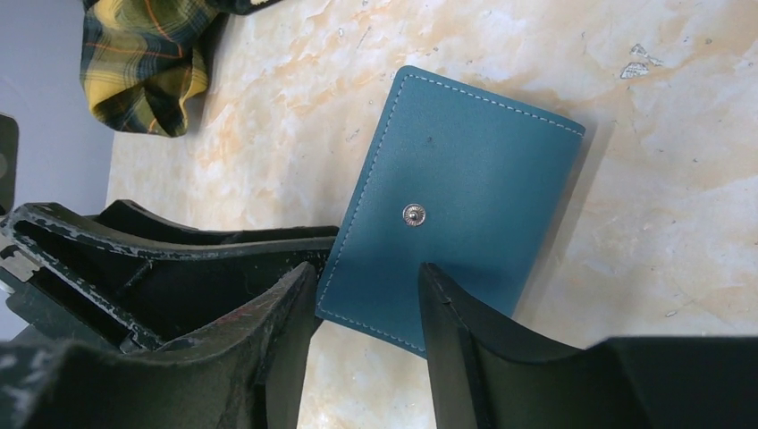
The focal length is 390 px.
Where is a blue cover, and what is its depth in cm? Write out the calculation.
Location: (472, 155)
Opposite edges: (400, 347), (494, 95)
Size in the image = sqrt((494 - 400)^2 + (347 - 95)^2) = 269 px
Real size ≈ 10.1 cm
Depth = focal length * real size / size in the image = 390 * 10.1 / 269 = 14.6 cm
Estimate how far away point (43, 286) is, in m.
0.128
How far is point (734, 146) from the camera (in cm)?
11.6
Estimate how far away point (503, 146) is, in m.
0.138
